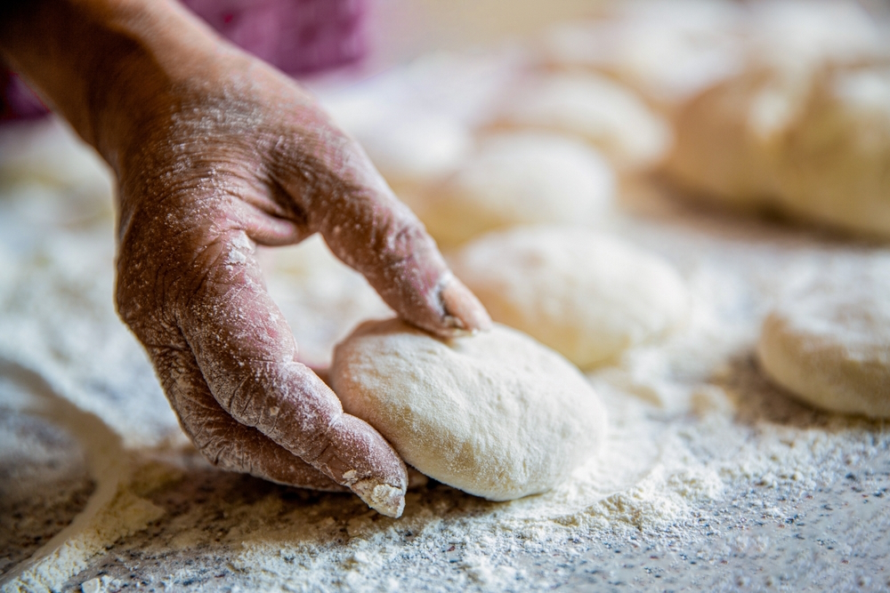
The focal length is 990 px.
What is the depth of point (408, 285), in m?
0.28
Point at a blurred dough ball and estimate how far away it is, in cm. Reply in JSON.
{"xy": [574, 289], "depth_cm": 35.6}
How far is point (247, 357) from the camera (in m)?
0.25
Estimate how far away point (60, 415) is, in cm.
33.5
